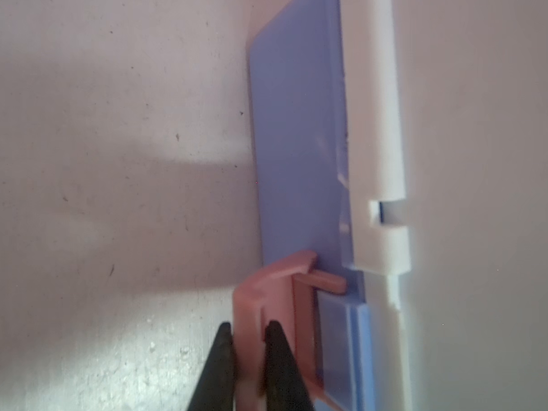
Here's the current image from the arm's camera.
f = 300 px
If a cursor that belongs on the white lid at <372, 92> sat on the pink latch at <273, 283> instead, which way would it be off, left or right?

left

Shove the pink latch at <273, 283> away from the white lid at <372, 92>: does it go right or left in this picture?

left

